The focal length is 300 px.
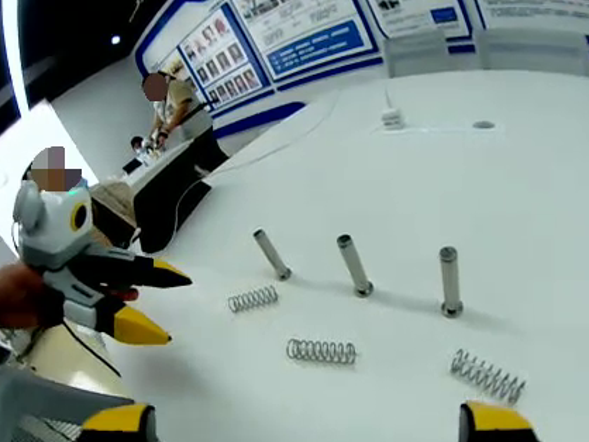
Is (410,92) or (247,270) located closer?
(247,270)

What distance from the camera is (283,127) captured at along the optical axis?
36.51 inches

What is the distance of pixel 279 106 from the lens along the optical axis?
9.736 feet

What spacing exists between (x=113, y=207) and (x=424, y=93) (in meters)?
0.978

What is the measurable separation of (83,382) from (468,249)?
2.503 metres

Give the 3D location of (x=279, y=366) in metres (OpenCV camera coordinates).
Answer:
(-0.013, 0.114, 0.214)

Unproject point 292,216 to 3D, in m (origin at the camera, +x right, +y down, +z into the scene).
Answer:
(-0.003, -0.007, 0.408)

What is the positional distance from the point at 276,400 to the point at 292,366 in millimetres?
30

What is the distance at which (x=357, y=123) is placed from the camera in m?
0.650

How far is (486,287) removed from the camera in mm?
189

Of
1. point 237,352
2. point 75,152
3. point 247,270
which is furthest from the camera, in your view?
point 75,152

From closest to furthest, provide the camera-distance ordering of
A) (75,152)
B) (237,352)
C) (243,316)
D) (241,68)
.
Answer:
(237,352), (243,316), (241,68), (75,152)

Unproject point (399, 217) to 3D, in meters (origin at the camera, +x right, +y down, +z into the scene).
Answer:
(0.112, -0.006, 0.306)

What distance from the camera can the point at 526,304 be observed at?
16.0 centimetres

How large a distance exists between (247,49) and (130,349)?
9.930 feet

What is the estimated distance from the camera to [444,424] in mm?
126

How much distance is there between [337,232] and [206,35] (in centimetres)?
339.9

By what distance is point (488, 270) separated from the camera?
0.657 ft

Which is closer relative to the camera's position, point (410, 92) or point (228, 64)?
point (410, 92)

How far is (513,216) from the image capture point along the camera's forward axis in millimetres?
233

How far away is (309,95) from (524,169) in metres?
2.656

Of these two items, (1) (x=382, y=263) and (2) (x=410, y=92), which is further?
(2) (x=410, y=92)

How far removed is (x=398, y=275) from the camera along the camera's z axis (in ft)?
0.793
